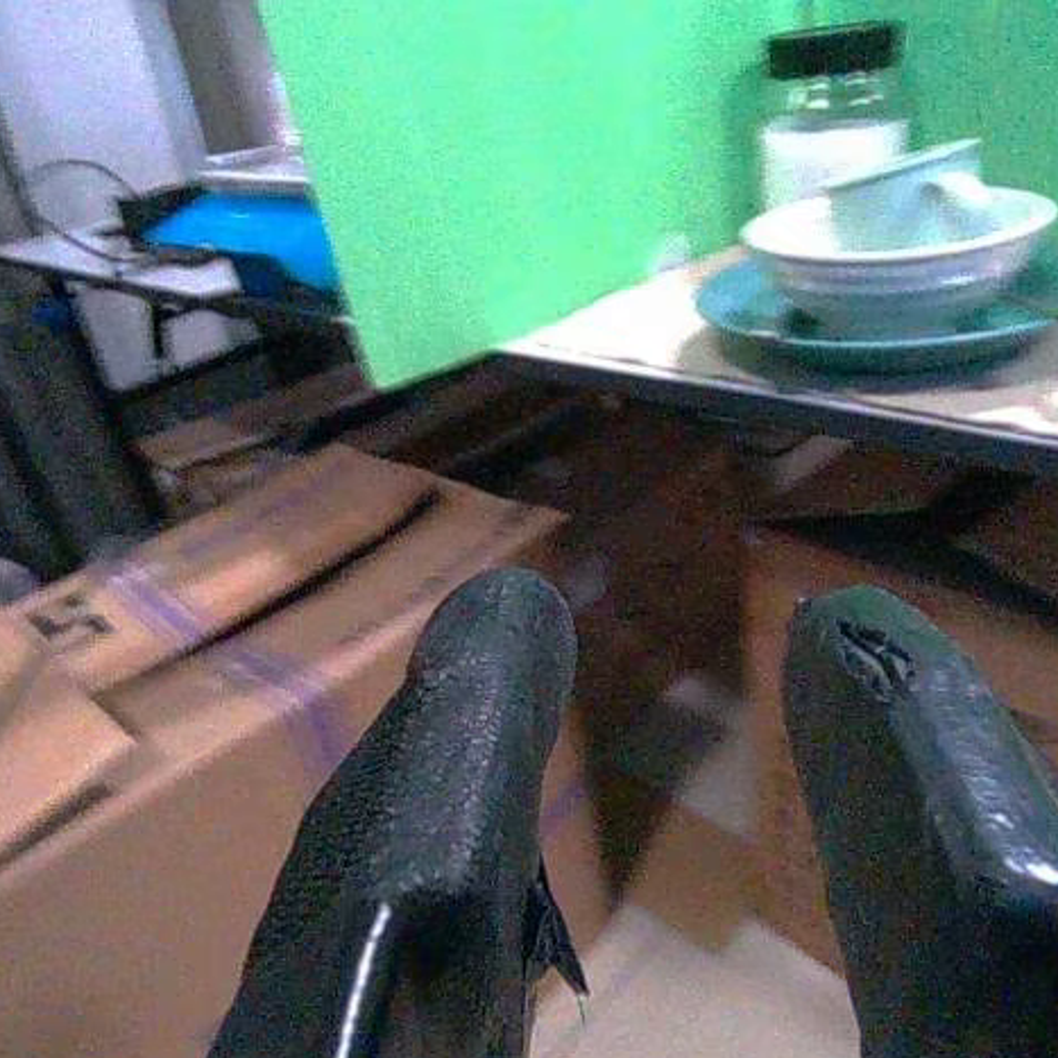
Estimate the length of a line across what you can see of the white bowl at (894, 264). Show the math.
Physical span: about 13.1 cm
Endpoints: (763, 271), (1028, 258)
Span in pixels = sqrt((1028 - 763)^2 + (271 - 258)^2) = 265 px
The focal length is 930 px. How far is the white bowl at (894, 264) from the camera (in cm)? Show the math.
Distance from the camera = focal length * physical span / span in pixels = 930 * 13.1 / 265 = 46.0 cm
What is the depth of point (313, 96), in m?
0.487
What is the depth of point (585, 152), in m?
0.611
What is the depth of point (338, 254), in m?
0.522
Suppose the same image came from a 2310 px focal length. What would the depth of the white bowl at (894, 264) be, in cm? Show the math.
Distance from the camera = focal length * physical span / span in pixels = 2310 * 13.1 / 265 = 114.2 cm
